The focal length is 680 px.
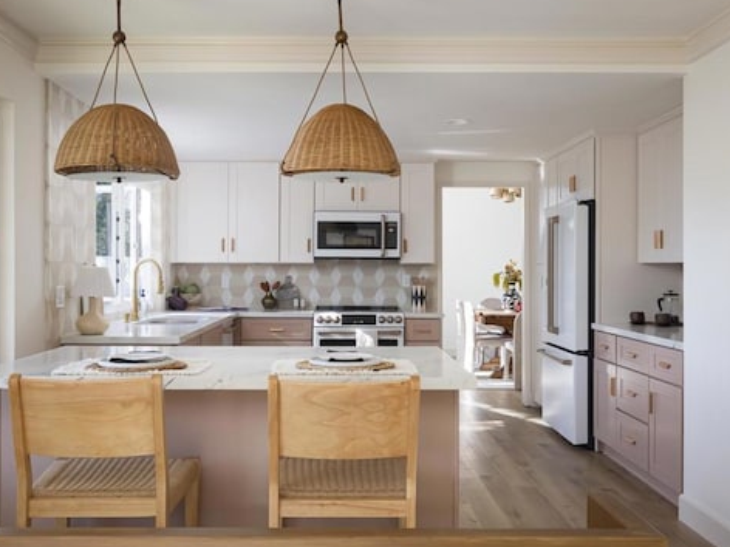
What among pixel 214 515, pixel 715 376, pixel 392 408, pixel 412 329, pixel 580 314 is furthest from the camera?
pixel 412 329

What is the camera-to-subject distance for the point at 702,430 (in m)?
3.28

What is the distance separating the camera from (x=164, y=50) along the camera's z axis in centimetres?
334

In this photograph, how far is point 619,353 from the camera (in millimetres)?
4419

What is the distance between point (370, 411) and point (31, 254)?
217 centimetres

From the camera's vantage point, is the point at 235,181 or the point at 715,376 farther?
the point at 235,181

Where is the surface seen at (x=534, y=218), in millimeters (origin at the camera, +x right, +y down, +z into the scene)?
(1555, -504, 6321)

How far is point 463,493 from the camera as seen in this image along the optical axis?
12.5 ft

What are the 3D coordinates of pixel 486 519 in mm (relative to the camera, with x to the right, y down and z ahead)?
(605, 1232, 3410)

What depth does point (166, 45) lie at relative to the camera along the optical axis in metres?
3.33

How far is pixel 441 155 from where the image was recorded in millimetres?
5832

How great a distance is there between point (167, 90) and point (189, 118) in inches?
27.5

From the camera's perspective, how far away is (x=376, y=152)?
236 cm

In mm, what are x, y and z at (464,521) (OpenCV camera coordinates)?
(495, 1233, 3390)

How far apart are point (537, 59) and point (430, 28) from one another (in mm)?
577

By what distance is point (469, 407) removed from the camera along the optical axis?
6.24 meters

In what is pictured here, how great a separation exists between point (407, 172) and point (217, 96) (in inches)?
98.2

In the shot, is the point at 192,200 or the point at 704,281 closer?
the point at 704,281

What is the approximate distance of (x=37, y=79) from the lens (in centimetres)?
334

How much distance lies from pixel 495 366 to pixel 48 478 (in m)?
6.82

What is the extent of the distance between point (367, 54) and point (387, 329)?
2805 mm

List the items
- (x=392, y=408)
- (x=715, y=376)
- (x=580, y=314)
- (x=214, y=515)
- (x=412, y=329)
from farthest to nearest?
(x=412, y=329) → (x=580, y=314) → (x=715, y=376) → (x=214, y=515) → (x=392, y=408)

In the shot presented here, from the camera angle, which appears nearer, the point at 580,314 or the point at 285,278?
the point at 580,314
